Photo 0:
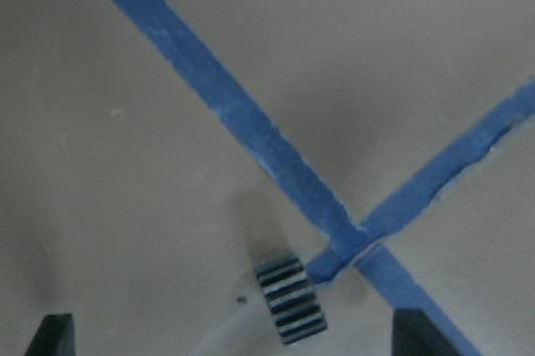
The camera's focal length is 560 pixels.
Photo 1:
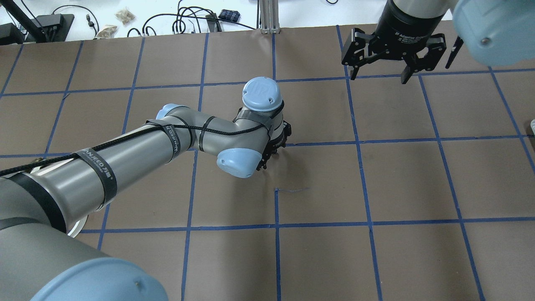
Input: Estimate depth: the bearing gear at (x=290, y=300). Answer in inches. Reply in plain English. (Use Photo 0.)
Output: Maybe 6 in.
